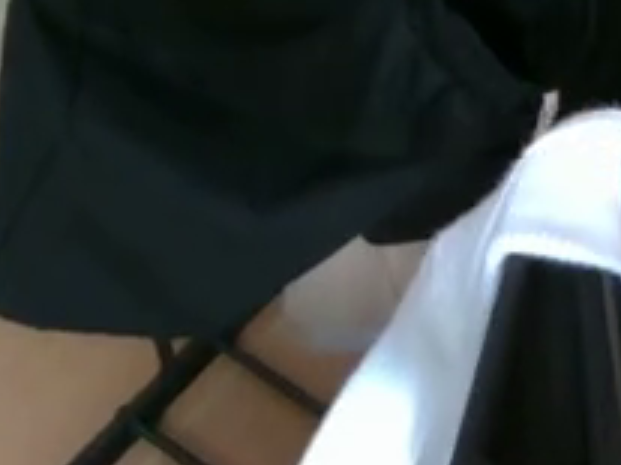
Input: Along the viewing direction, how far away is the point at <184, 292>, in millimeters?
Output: around 720 mm
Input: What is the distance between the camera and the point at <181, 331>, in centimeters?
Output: around 76.4 cm
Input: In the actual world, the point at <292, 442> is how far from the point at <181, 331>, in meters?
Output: around 0.700 m
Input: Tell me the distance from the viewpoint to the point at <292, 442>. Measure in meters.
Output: around 1.424 m
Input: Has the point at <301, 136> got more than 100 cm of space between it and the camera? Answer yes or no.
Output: no
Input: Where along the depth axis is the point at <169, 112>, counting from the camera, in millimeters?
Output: around 593 mm
